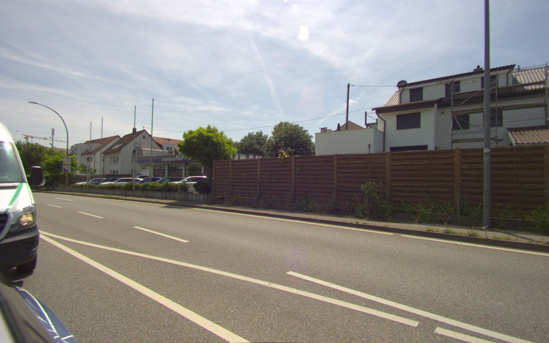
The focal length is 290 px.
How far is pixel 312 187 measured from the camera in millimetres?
10986

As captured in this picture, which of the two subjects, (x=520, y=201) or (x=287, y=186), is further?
(x=287, y=186)

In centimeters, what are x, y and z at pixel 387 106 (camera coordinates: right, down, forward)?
(913, -486, 2227)

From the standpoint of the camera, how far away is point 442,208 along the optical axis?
811 cm

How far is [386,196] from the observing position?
9.12m

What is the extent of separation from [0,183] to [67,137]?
116ft

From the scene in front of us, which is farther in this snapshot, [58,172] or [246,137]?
[246,137]

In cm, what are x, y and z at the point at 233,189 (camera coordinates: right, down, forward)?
(-177, 90, 1385)

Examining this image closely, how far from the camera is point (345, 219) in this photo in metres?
8.77

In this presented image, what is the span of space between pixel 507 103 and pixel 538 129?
357cm

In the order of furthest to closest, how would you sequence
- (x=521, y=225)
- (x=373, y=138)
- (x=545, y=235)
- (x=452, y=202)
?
(x=373, y=138), (x=452, y=202), (x=521, y=225), (x=545, y=235)

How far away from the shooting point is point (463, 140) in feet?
66.1

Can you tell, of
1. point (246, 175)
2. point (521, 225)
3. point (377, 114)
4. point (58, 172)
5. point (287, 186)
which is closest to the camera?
point (521, 225)

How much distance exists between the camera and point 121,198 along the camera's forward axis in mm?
21168

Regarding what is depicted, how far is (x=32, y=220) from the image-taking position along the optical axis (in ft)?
13.5

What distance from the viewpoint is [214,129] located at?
16.9m

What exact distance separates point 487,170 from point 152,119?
808 inches

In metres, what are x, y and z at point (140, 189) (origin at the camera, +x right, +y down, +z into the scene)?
(-9.40, 1.34, 20.68)

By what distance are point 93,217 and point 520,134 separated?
22387 mm

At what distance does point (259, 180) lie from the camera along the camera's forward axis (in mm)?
12698

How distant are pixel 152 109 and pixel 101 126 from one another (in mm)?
10035

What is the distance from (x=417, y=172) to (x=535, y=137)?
1159 cm

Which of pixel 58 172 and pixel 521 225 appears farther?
pixel 58 172
